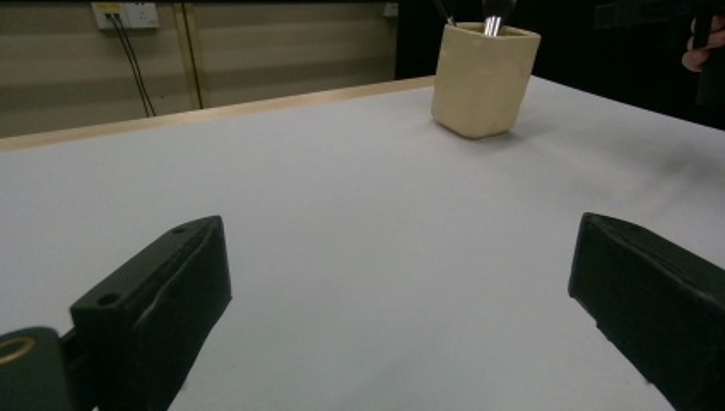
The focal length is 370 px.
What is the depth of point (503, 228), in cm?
28.4
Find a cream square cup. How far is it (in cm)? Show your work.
Position in the image: (484, 62)
Edge pixels: (471, 138), (491, 36)
Size in the image = √((491 − 471)² + (138 − 36)²) = 104 px
Real size ≈ 10.4 cm
Distance = focal length × real size ÷ size in the image = 370 × 10.4 ÷ 104 = 37.0 cm
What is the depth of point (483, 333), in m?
0.20
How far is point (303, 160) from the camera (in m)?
0.35
